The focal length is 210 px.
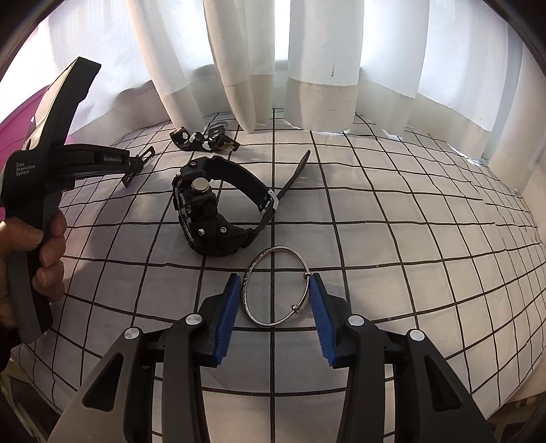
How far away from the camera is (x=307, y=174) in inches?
7.56

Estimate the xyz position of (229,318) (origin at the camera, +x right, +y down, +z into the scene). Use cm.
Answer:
(-1.9, 3.7, 8.4)

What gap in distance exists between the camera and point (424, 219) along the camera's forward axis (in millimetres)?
158

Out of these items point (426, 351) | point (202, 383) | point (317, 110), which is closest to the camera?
point (426, 351)

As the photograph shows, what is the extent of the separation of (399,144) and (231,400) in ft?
1.092

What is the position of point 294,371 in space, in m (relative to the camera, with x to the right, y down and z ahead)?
(0.011, 0.076, 0.096)

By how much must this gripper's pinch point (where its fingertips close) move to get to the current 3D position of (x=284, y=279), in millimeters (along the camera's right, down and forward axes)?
(5, -6, 1)

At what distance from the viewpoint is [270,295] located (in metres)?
0.124

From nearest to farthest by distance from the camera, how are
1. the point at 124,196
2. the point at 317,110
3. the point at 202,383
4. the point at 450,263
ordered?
1. the point at 202,383
2. the point at 450,263
3. the point at 124,196
4. the point at 317,110

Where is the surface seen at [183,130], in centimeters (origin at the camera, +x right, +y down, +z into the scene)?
(-11.5, -12.8, 22.4)

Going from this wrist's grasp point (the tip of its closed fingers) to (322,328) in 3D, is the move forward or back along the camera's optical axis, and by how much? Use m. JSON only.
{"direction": "back", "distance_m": 0.048}

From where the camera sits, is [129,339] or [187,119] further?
[187,119]

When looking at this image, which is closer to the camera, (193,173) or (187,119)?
(193,173)

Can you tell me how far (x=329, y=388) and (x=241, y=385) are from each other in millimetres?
48

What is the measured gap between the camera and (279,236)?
150 mm

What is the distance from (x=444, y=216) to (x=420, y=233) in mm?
51

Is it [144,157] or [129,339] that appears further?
[144,157]

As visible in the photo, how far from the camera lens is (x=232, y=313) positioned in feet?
0.295

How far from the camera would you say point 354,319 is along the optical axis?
7.3 cm

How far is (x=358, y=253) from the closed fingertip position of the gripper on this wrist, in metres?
0.063

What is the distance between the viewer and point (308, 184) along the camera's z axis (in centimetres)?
18.3

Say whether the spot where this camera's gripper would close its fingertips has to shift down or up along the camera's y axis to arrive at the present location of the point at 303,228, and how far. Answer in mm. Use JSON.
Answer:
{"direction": "up", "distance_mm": 39}

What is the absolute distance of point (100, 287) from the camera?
0.120 m

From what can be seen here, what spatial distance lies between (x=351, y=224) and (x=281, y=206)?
57mm

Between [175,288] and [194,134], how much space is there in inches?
6.69

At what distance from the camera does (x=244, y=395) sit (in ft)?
0.287

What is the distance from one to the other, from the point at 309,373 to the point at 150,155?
0.924 ft
